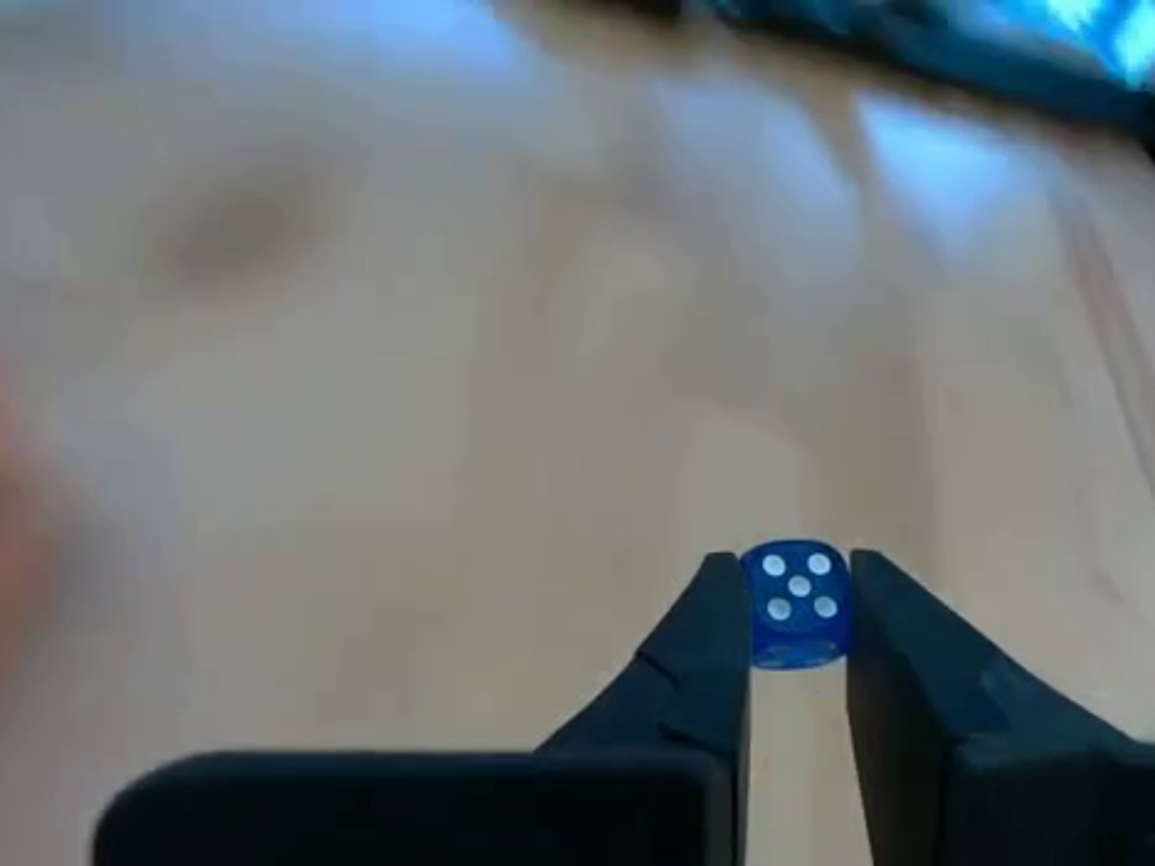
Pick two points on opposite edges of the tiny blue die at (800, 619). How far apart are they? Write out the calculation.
Real span ≈ 1.6 cm
Opposite edges: (793, 542), (805, 667)
Span in the image = sqrt((805 - 793)^2 + (667 - 542)^2) = 126 px
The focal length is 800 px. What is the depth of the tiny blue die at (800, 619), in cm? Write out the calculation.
Distance = focal length * real span / span in the image = 800 * 1.6 / 126 = 10.2 cm
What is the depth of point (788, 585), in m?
0.10
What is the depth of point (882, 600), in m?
0.09
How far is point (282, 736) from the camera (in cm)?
19.8
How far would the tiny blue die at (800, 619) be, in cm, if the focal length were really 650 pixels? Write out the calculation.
Distance = focal length * real span / span in the image = 650 * 1.6 / 126 = 8.3 cm
